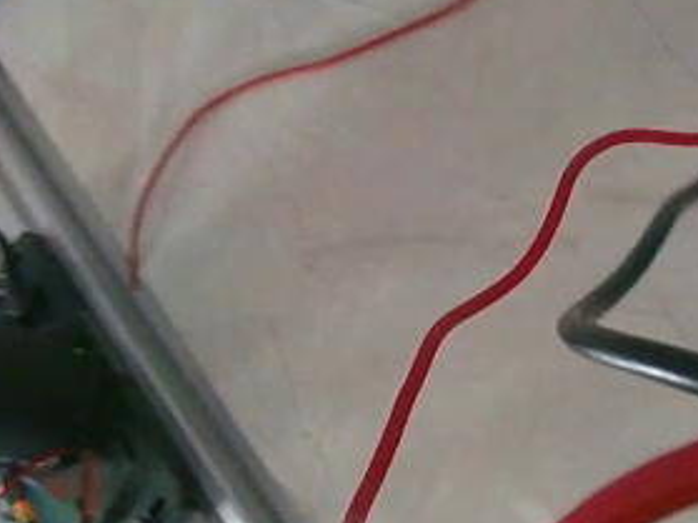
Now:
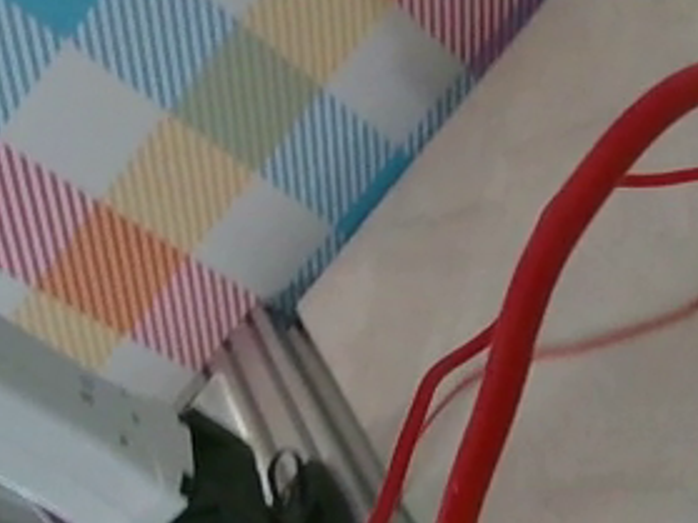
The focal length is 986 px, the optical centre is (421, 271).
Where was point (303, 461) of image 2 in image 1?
[11, 239]
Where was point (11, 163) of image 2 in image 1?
out of view
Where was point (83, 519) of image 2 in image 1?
out of view
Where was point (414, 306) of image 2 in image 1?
[122, 19]
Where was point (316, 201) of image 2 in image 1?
out of view
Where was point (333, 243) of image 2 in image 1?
out of view
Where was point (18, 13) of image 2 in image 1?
out of view
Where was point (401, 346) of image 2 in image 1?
[114, 74]
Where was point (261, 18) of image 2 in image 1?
out of view
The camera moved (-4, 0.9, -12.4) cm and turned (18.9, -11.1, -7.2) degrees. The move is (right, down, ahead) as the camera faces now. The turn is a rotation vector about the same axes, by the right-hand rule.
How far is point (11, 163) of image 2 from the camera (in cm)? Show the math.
Same point in image 1: out of view, so can't triangulate
Depth ≈ 71.2 cm
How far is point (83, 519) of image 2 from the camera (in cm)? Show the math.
Same point in image 1: out of view, so can't triangulate
Depth ≈ 46.5 cm
